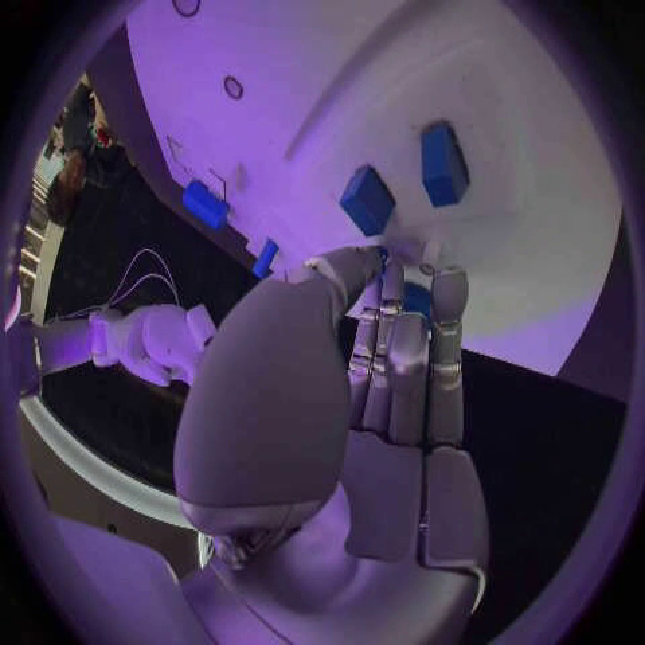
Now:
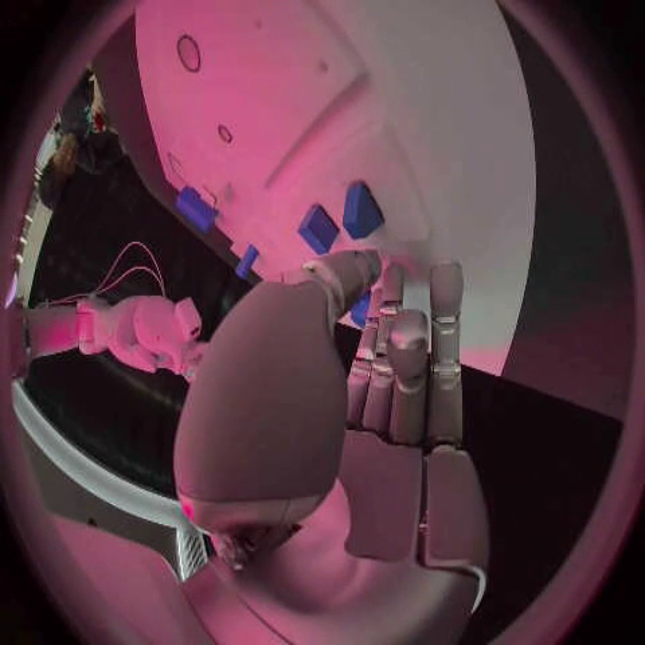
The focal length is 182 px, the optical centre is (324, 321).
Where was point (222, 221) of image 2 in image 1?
[234, 215]
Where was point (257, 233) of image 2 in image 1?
[277, 223]
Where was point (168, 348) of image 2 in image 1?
[180, 360]
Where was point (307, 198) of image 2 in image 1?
[349, 160]
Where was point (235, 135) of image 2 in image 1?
[246, 84]
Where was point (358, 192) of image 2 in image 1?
[441, 137]
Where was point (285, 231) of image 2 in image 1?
[314, 215]
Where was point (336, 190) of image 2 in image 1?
[399, 139]
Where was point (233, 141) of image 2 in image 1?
[243, 96]
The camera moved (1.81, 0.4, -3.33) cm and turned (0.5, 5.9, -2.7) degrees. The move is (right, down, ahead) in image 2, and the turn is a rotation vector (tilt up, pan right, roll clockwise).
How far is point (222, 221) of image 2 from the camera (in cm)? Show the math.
In image 1: (234, 215)
Lens distortion: too large to triangulate
Estimated depth: about 23.4 cm
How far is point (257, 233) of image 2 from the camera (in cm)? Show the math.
In image 1: (277, 223)
Lens distortion: too large to triangulate
Estimated depth: about 19.5 cm
